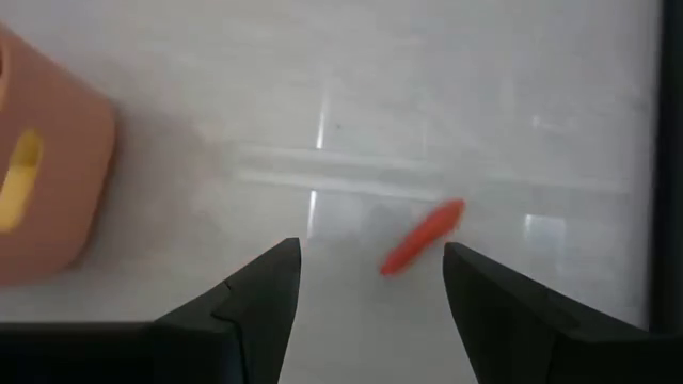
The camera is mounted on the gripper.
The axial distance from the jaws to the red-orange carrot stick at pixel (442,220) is 7.6cm.
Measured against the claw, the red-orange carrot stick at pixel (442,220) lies right.
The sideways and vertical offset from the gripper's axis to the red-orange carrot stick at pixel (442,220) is 4.3cm right and 2.3cm down.
